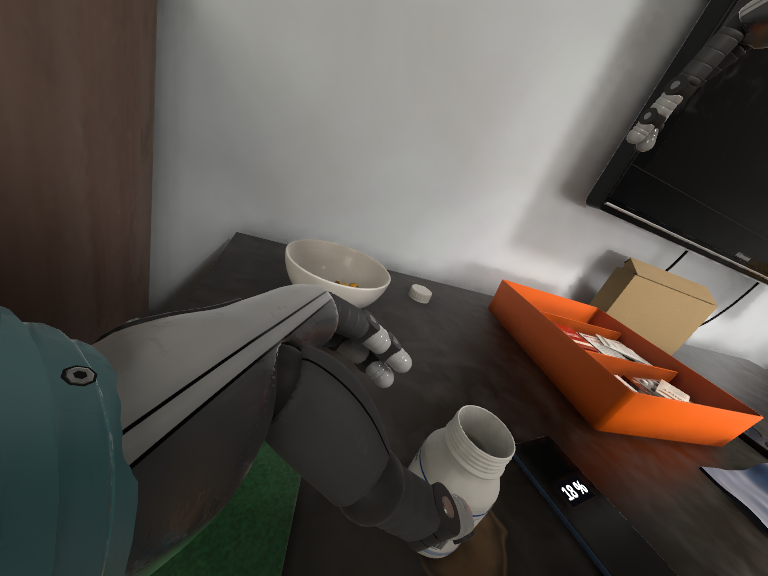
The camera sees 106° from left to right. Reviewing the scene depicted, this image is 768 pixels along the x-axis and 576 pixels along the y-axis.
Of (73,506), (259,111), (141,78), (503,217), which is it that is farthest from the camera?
(503,217)

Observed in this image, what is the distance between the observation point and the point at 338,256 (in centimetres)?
47.7

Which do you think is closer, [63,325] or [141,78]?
[63,325]

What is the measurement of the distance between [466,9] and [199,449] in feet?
2.15

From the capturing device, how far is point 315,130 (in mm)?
506

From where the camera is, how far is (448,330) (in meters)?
0.49

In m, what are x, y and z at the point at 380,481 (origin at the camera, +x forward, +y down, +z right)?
(0.087, 0.057, -0.001)

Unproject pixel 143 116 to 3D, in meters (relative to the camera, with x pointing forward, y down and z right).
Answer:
(0.413, -0.242, -0.339)

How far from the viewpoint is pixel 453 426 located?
179 mm

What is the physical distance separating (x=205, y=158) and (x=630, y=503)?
2.391 ft

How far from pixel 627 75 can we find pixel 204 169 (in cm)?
81.5

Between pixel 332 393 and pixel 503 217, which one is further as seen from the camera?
pixel 503 217

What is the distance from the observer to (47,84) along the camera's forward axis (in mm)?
257

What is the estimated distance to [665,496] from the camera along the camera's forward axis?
0.32 metres

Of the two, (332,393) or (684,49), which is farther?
(684,49)

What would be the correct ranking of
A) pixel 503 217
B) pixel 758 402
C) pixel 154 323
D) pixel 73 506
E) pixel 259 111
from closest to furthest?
pixel 73 506 → pixel 154 323 → pixel 259 111 → pixel 503 217 → pixel 758 402

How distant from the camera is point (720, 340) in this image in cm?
111.7

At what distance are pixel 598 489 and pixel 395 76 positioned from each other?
2.039ft

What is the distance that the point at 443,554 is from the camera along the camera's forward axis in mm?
189

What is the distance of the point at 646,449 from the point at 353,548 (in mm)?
426

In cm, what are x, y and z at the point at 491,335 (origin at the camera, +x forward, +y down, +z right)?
(53.6, 8.7, 19.7)

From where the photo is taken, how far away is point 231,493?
6.2 centimetres

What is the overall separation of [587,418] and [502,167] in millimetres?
478
